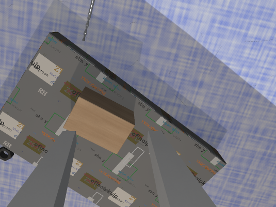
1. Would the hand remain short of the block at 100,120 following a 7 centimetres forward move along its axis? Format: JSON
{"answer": false}
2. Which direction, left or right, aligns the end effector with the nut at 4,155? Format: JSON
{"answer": "left"}
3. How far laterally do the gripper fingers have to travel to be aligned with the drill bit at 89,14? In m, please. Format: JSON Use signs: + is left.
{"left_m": 0.022}
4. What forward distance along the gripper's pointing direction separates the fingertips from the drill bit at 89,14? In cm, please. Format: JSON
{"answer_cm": 11.2}
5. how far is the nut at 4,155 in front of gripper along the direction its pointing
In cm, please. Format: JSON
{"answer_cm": 9.1}
